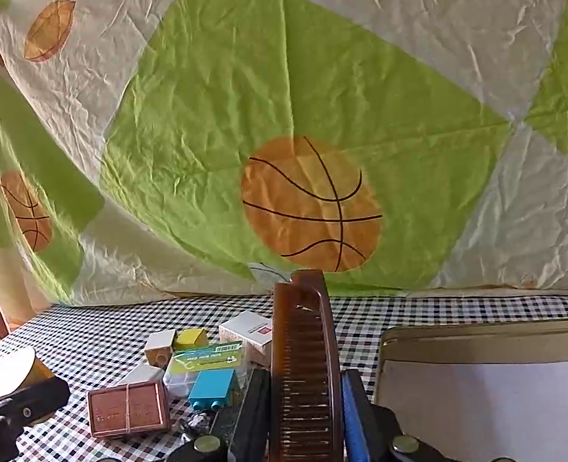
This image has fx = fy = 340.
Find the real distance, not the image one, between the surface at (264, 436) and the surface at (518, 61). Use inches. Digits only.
16.1
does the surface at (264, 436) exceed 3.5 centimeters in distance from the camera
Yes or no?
yes
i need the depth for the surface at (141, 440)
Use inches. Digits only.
8.7
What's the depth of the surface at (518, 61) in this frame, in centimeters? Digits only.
27.2
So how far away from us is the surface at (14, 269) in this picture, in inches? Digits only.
22.7
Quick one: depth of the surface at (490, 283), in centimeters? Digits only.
34.9
